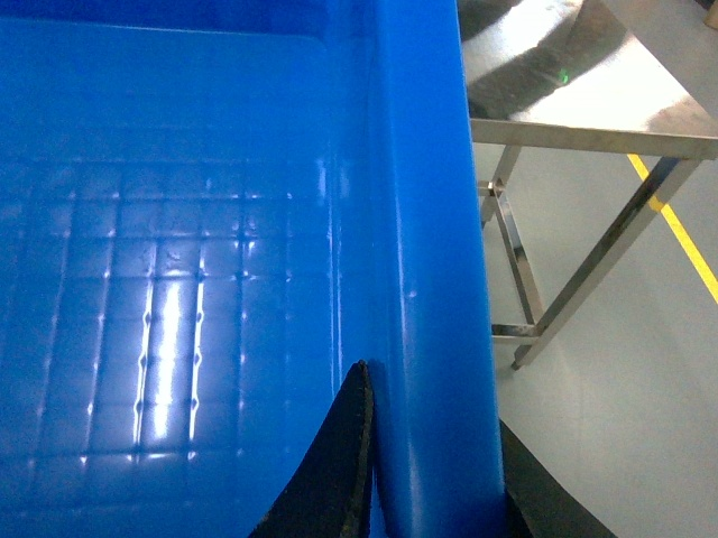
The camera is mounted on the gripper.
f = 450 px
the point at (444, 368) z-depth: 70 millimeters.
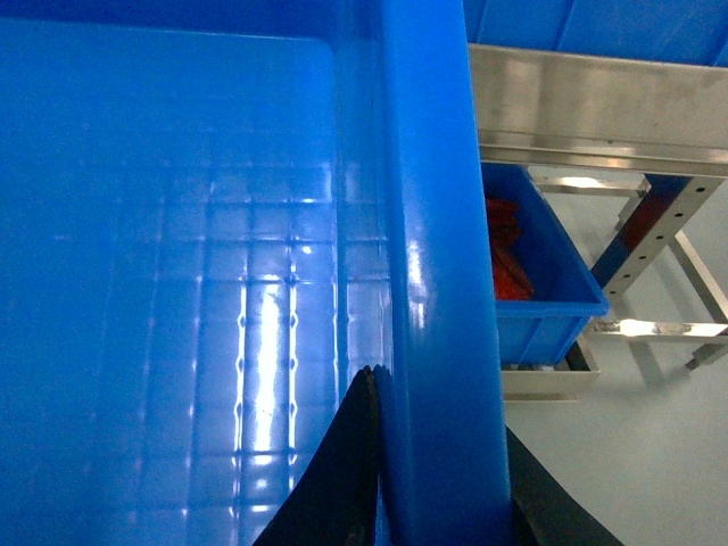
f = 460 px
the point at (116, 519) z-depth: 188 millimeters.
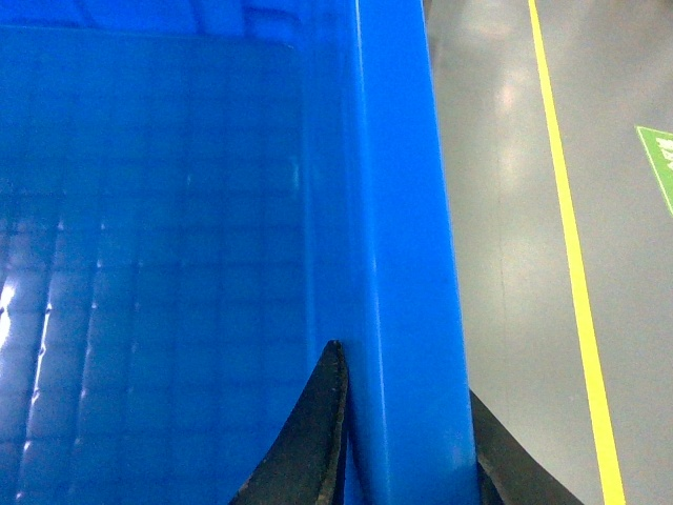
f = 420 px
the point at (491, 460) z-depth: 62 millimeters.
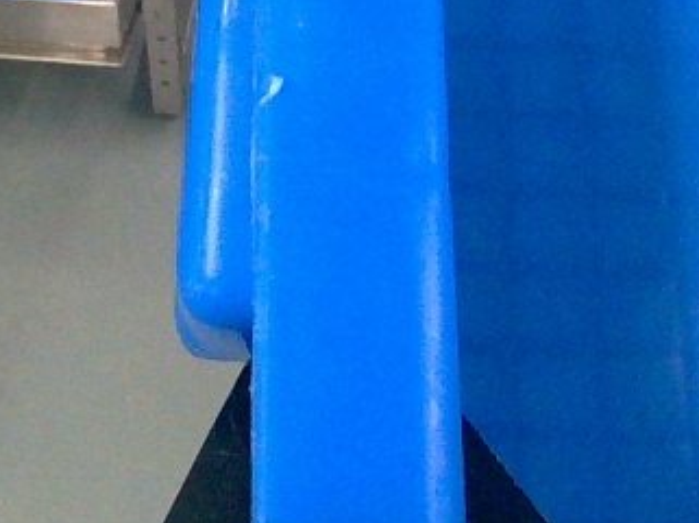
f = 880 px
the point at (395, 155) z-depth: 68 millimeters.
